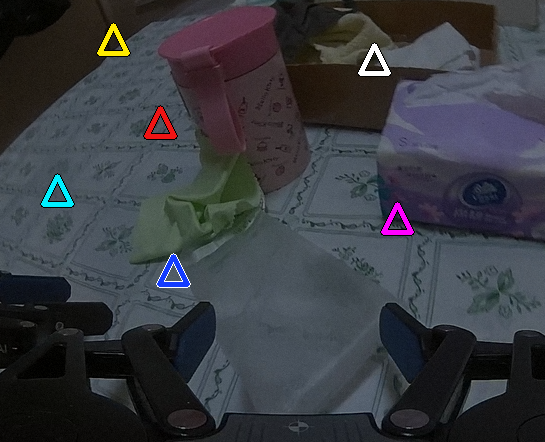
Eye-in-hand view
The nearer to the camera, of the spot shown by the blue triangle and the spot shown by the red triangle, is the spot shown by the blue triangle.
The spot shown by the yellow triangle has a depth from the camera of 154.7 cm.
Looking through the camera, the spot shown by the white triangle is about 38.9 cm away.
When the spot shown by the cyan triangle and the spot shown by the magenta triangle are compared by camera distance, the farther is the spot shown by the cyan triangle.
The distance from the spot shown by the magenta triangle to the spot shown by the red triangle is 32.8 cm.
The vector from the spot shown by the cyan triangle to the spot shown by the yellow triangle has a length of 148.5 cm.
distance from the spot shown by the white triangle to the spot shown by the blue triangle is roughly 30.8 cm
